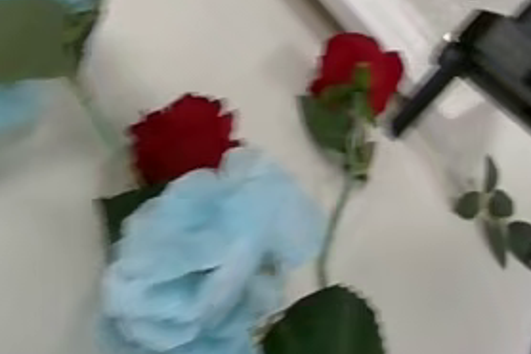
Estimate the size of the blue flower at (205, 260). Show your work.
Actual size ≈ 12.4 cm
Edges: (119, 329), (299, 187)
Apparent size = √((299 - 119)² + (329 - 187)²) = 229 px
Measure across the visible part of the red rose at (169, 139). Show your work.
Actual size ≈ 7.0 cm
Edges: (134, 150), (233, 122)
Apparent size = √((233 - 134)² + (150 - 122)²) = 103 px
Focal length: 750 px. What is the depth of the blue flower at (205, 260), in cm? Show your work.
Distance from the camera = focal length · actual size / apparent size = 750 · 12.4 / 229 = 40.6 cm
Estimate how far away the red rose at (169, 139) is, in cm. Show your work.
Distance from the camera = focal length · actual size / apparent size = 750 · 7.0 / 103 = 51.0 cm
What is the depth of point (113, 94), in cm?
54.1
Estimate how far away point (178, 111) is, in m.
0.482
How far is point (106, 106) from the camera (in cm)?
53.1
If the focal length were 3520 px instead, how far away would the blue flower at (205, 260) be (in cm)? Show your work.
Distance from the camera = focal length · actual size / apparent size = 3520 · 12.4 / 229 = 190.6 cm
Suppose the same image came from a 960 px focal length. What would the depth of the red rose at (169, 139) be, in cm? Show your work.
Distance from the camera = focal length · actual size / apparent size = 960 · 7.0 / 103 = 65.2 cm
